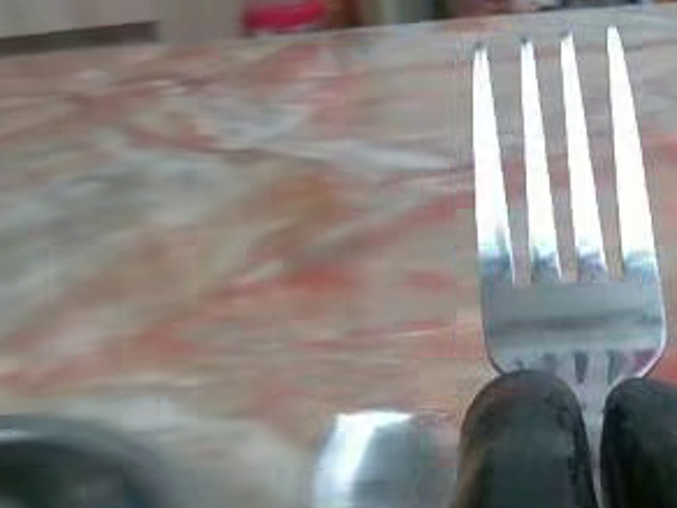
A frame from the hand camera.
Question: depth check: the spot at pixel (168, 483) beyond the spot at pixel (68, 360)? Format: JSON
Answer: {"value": false}

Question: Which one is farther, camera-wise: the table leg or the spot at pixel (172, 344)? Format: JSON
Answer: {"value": null}

